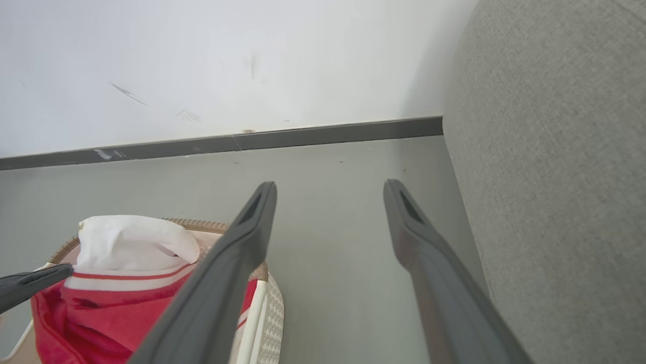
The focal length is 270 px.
the point at 612,38 camera depth: 0.13 m
closer: the point at 503,254 or the point at 166,190: the point at 503,254
the point at 344,73 distance to camera: 0.42 m
the point at 237,117 depth (from camera): 0.51 m
more remote of the point at 621,262 and the point at 50,191: the point at 50,191
Euclidean the point at 237,117–the point at 503,254: 0.45 m
distance from the point at 344,73 to the point at 612,38: 0.32 m
